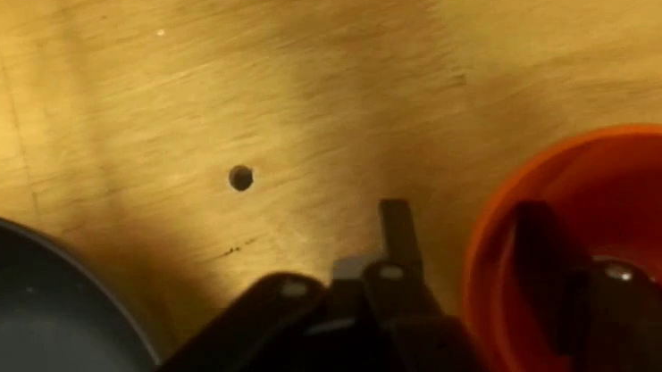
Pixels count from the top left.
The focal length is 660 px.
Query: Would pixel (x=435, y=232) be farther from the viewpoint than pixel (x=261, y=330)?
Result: Yes
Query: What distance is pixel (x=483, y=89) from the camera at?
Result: Relative to the camera, pixel (x=483, y=89) sits at a depth of 23.8 centimetres.
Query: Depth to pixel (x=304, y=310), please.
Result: The distance from the camera to pixel (x=304, y=310) is 11.4 centimetres.
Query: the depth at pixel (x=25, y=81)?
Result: Pixel (x=25, y=81) lies at roughly 26.6 centimetres from the camera.
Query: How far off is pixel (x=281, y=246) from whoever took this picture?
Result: The estimated depth of pixel (x=281, y=246) from the camera is 24.6 centimetres.
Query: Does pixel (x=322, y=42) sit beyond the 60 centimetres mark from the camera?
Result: No
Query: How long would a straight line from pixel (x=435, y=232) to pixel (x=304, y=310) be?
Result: The distance of pixel (x=435, y=232) from pixel (x=304, y=310) is about 13.1 centimetres.
